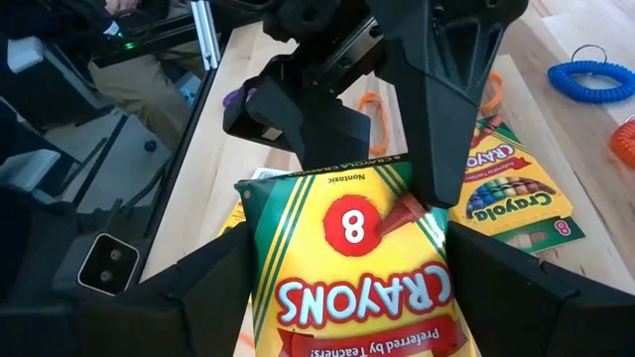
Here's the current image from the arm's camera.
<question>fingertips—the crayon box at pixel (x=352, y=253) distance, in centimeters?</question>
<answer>I'd put it at 1.8 cm.</answer>
